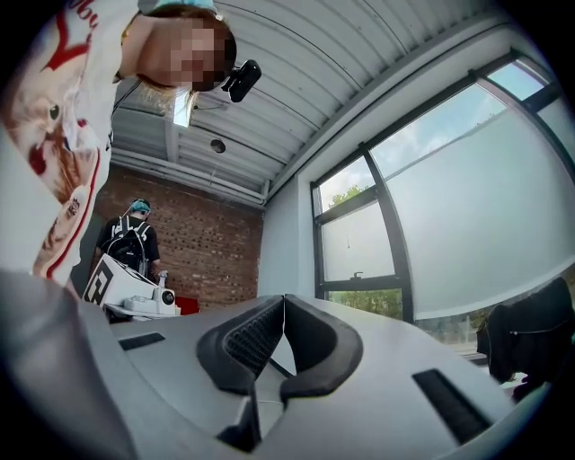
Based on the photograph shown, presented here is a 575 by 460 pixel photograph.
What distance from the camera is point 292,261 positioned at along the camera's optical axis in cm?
157.4

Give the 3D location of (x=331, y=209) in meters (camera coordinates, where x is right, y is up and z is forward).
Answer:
(0.587, 0.203, 1.637)

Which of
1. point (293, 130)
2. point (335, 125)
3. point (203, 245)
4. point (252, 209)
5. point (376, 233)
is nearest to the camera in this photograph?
point (376, 233)

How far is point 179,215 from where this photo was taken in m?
1.836

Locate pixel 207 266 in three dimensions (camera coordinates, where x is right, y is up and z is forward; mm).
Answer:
(-1184, -623, 1869)

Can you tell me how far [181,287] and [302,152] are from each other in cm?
262.1

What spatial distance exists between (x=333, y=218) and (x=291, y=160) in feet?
3.922

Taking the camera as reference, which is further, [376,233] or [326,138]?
[326,138]

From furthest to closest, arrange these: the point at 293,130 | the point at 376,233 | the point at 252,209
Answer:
the point at 252,209 → the point at 293,130 → the point at 376,233

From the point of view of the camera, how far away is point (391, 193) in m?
1.084

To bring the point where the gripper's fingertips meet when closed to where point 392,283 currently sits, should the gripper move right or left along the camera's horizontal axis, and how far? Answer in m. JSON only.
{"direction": "right", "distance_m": 0.860}

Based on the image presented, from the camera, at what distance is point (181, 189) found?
196.3 cm

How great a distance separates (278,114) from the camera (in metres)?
1.436

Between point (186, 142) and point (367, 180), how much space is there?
8.638ft

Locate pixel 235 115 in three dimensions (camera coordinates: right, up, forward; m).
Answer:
(-0.637, 1.458, 1.434)

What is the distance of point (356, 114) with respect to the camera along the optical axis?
1162 mm

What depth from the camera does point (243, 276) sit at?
2.142m

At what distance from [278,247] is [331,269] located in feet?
2.614

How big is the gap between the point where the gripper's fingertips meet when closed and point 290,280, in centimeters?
152.1

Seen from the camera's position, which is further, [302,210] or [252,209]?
[252,209]

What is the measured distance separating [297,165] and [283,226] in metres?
0.955

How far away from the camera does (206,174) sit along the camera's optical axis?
195.6 centimetres

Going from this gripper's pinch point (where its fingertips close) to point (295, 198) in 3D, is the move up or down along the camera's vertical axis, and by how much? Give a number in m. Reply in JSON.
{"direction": "up", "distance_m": 0.451}

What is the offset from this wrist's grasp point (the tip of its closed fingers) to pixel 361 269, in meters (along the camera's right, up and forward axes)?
(0.742, -0.358, 1.045)

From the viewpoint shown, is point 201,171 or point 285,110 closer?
point 285,110

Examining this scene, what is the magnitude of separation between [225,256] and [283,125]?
2141 millimetres

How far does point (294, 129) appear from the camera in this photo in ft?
5.345
